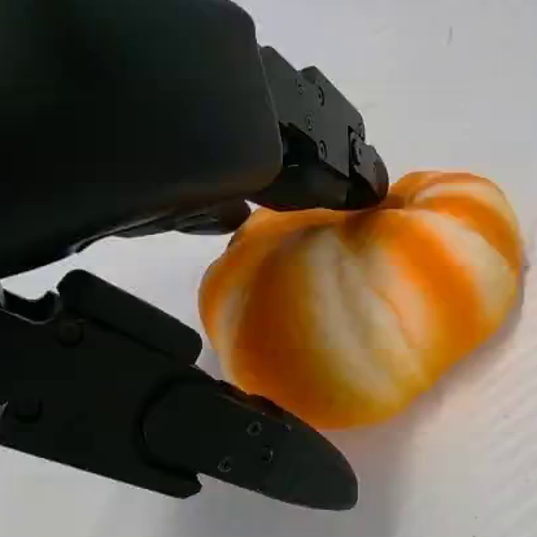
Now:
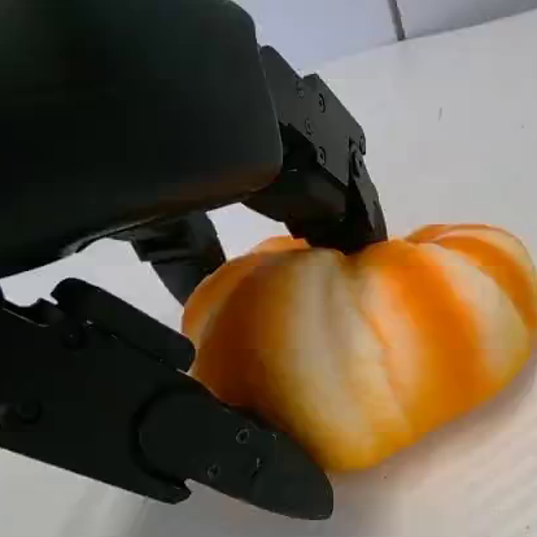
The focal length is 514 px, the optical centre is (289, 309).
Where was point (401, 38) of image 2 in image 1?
out of view
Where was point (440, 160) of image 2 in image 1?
[454, 99]
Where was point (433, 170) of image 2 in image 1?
[447, 112]
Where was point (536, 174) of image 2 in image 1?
out of view
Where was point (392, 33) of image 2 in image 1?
out of view
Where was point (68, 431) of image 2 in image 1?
on the gripper
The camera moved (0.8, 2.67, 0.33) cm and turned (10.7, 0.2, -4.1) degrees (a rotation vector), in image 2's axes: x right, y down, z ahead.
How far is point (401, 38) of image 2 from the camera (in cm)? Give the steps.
Match in image 1: out of view, so can't triangulate
Depth ≈ 41.8 cm
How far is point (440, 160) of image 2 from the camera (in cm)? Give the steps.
Match in image 1: (454, 99)
Lens distortion: small
With the camera's turn undone = (454, 99) rotated by (-10.7, -0.2, 4.1) degrees = (454, 216)
Shift in y = 216 - 160 = 56 px
Pixels from centre = 216 - 309 = -93 px
Depth = (focal length * move down - pixels from centre * move ahead) / shift = (514 * 2.67 - (-93) * 0.33) / 56 = (1372.38 - (-30.69)) / 56 = 1403.07 / 56 = 25.1 cm
